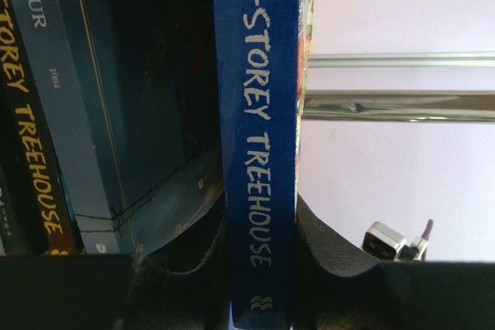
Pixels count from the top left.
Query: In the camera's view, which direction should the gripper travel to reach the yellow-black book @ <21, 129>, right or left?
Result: left
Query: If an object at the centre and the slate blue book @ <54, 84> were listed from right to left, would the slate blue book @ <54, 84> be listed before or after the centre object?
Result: after
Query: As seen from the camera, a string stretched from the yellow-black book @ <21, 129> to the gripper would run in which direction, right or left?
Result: right
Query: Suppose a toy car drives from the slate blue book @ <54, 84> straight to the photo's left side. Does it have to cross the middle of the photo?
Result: no
